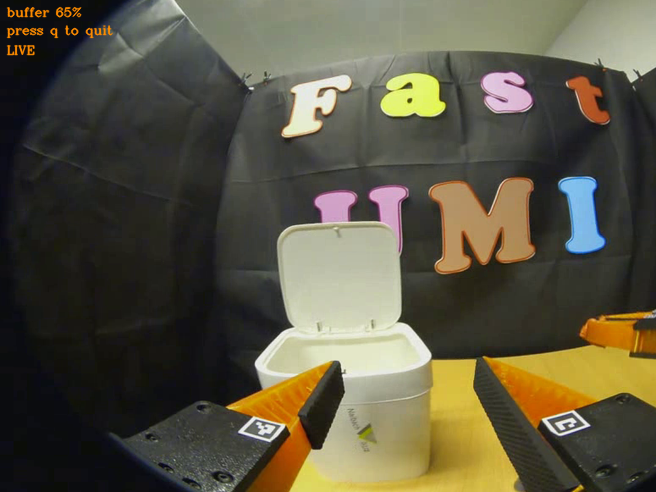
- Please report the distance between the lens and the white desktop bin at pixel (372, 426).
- About 240 millimeters.
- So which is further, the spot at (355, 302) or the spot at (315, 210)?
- I think the spot at (315, 210).
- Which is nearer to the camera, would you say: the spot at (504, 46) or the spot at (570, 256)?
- The spot at (570, 256) is the nearer one.
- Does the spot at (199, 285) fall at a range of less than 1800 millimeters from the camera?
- yes
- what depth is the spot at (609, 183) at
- Its depth is about 450 millimeters.
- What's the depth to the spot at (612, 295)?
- It's roughly 450 millimeters from the lens.
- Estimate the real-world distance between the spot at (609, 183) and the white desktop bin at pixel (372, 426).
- Estimated: 950 millimeters.
